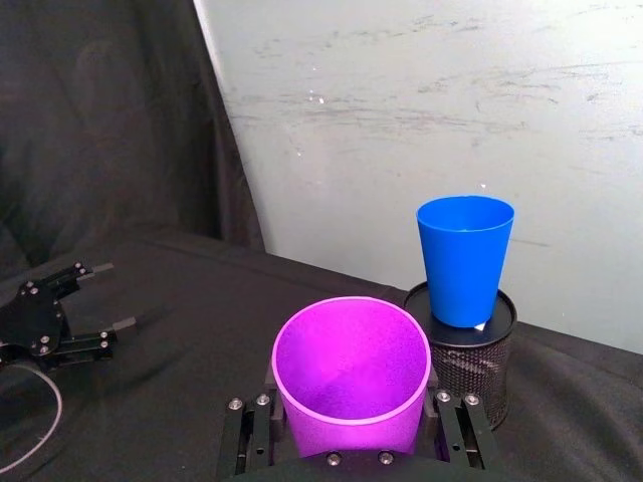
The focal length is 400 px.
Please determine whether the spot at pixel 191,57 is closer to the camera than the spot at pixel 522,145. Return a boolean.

False

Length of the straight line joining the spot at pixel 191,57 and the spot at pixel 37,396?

~70.7 cm.

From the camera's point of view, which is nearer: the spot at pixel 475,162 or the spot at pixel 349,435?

The spot at pixel 349,435.

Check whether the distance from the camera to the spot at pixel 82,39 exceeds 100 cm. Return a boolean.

False

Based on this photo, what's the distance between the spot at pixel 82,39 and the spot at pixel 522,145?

~77.4 cm.

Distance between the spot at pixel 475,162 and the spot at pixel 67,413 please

~62.8 cm.

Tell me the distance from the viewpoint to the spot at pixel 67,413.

~38.8 cm.

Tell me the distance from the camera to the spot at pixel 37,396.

~41.5 cm.

